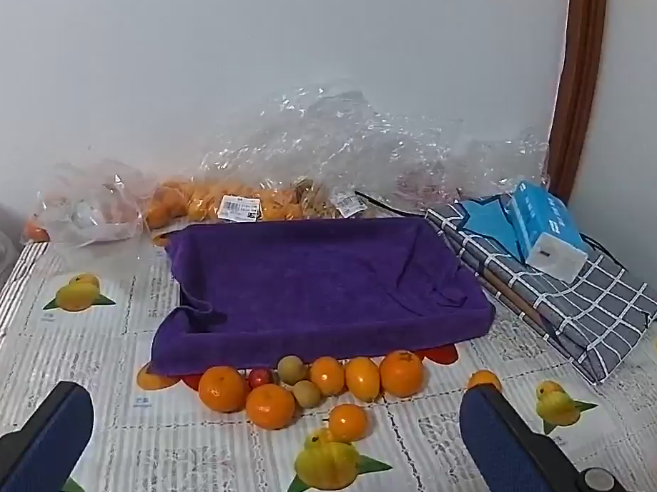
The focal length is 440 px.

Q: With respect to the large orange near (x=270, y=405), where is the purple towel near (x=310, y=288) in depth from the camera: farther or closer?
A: farther
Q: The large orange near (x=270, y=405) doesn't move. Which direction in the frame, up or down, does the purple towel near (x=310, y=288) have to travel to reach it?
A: down
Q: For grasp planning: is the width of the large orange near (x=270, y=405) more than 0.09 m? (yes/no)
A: no
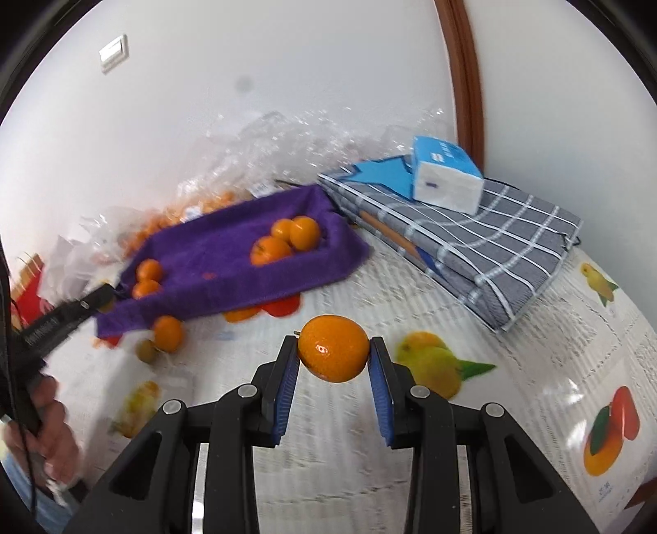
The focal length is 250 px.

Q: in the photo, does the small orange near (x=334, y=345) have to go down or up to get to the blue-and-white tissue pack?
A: up
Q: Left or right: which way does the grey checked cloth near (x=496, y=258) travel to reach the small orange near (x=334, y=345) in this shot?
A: left
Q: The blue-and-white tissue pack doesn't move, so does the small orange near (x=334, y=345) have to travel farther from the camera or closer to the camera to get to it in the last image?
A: farther
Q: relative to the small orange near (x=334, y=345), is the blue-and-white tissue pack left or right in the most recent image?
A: right
